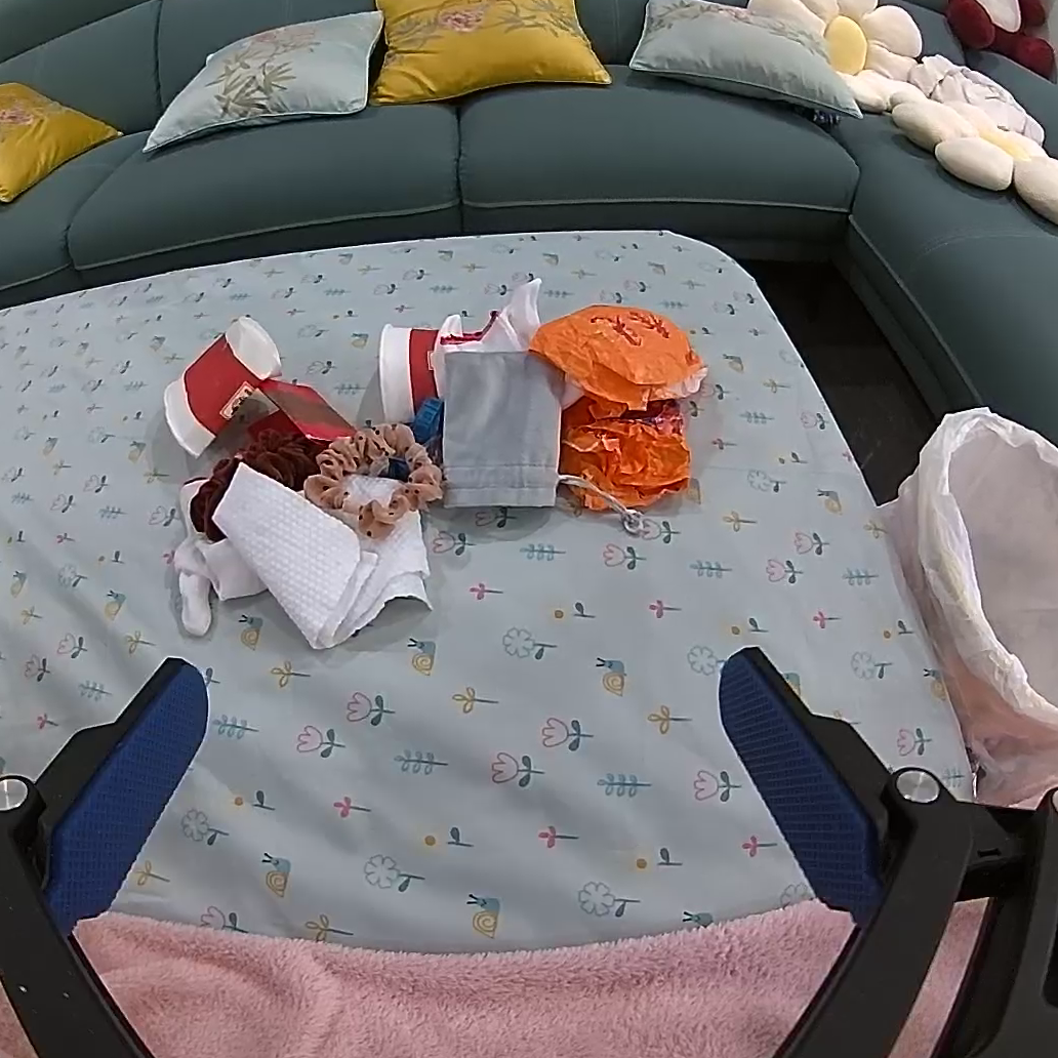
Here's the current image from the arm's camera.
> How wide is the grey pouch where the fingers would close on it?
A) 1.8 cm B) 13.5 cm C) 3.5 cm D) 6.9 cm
D)
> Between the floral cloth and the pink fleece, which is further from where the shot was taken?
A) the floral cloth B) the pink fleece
A)
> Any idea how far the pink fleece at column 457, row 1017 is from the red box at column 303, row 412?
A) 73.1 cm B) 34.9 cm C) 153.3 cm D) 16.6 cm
B)
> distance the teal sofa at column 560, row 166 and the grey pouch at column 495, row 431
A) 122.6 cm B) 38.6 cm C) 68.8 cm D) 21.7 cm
C)
